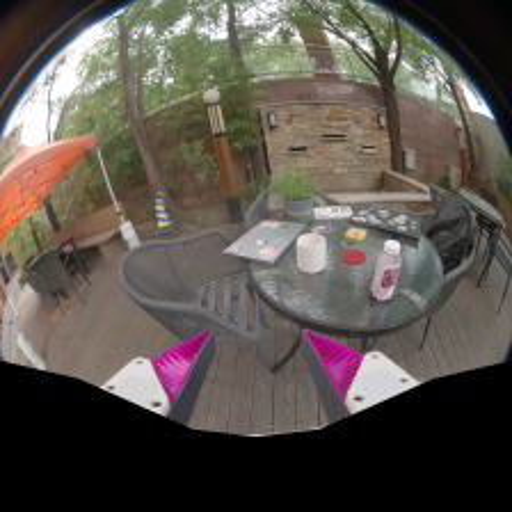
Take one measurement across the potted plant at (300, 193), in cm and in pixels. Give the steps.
Actual span ~ 17.1 cm
Edge pixels: (277, 193), (314, 193)
Apparent span = 314 - 277 = 37 px
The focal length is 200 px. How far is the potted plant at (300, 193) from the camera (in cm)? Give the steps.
Distance from the camera = focal length * actual span / apparent span = 200 * 17.1 / 37 = 92.4 cm
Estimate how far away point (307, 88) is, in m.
2.604
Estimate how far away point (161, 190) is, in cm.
303.6
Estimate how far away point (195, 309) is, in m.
0.611
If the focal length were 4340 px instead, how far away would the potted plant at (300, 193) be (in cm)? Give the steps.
Distance from the camera = focal length * actual span / apparent span = 4340 * 17.1 / 37 = 2005.8 cm
